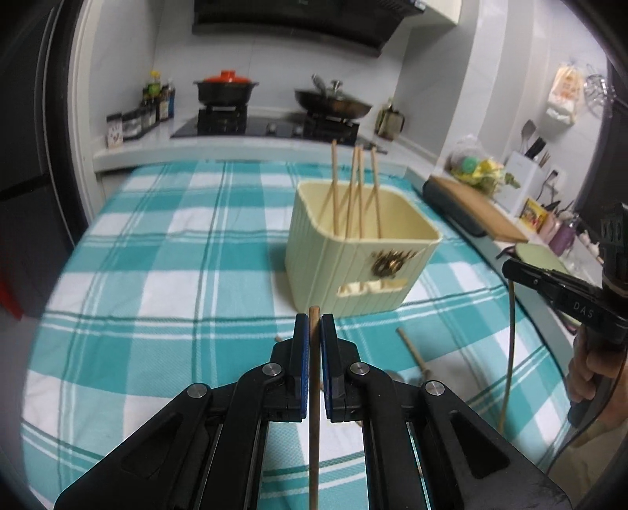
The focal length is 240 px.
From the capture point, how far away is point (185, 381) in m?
0.196

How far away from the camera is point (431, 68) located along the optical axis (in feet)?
2.454

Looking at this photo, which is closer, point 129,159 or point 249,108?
point 129,159

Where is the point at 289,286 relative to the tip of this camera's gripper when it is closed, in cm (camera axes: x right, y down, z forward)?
(-3.0, 0.1, 18.9)

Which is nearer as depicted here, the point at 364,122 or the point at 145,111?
the point at 145,111

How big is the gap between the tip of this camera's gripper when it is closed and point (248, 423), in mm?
79

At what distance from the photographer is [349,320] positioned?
296 mm

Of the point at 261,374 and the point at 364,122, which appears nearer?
the point at 261,374

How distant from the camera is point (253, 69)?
842mm

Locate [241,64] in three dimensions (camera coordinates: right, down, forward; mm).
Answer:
(-323, -896, 809)

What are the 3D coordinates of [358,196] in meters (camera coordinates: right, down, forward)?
(0.063, -0.086, 0.316)

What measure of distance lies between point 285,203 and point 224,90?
21.28 inches

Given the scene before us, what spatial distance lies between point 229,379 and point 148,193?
443 millimetres

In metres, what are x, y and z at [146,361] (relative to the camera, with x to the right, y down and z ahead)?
(-0.175, 0.107, 0.197)

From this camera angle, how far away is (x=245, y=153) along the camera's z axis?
23.73 inches

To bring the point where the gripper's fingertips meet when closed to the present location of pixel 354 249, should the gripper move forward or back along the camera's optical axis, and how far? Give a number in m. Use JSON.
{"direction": "forward", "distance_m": 0.087}

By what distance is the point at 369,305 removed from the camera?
29.1 centimetres

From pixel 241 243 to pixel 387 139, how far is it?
1066mm

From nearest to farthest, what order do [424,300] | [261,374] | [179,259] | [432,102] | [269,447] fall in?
[261,374]
[269,447]
[179,259]
[424,300]
[432,102]

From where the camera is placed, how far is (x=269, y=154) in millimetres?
622

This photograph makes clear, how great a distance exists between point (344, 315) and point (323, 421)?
0.134 m

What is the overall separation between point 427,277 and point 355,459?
0.317m

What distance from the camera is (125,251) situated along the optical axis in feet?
0.984

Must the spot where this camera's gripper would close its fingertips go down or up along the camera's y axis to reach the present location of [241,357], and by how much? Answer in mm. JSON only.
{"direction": "down", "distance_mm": 67}

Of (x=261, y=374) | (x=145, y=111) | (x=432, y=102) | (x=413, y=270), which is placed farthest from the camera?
(x=432, y=102)

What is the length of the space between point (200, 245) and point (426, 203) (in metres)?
0.633

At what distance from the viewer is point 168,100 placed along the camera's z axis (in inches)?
29.37
